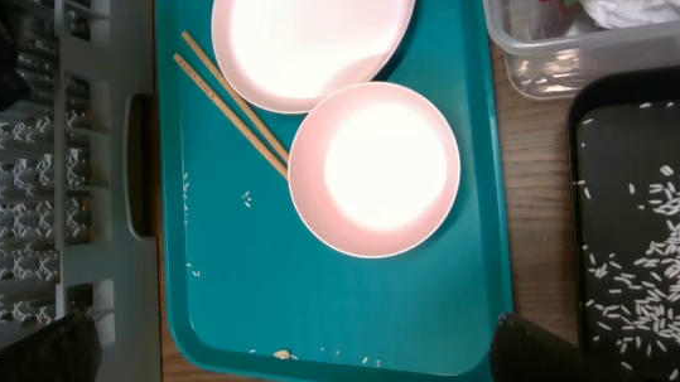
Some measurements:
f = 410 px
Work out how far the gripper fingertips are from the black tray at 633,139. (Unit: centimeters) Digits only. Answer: 26.9
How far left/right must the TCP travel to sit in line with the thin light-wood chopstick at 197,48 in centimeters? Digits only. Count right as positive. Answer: -9.8
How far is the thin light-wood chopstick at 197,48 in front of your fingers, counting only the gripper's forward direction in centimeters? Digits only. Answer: 35.7
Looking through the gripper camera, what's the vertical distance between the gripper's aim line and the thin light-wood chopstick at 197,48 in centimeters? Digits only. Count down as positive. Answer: -2.4
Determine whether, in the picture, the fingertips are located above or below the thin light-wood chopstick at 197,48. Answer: below
